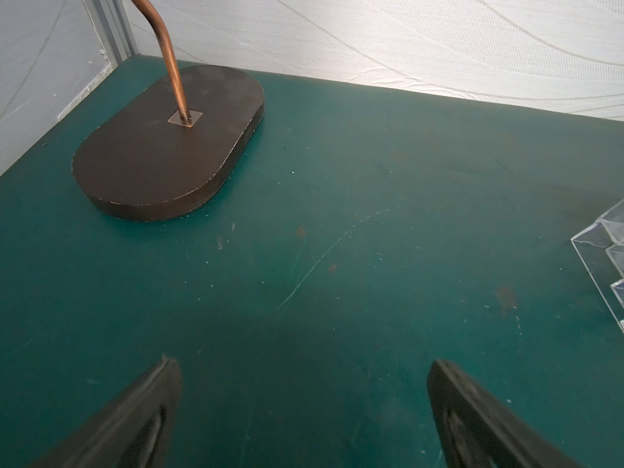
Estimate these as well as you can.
Prompt: Which object lies further away from the lens, the surface at <551, 151> or the mat near <359, 195>? Tell me briefly.
Response: The surface at <551, 151> is more distant.

Prompt: depth from camera for the surface at <461, 105>
Tell me briefly.
Response: Somewhere near 0.355 meters.

Prompt: How far from the camera would you say the surface at <594, 439> is? Tell me briefly.
Response: Its depth is about 0.152 meters.

Prompt: What's the camera's distance to the surface at <513, 173>? Tell me briefly.
Response: The depth is 0.282 meters.

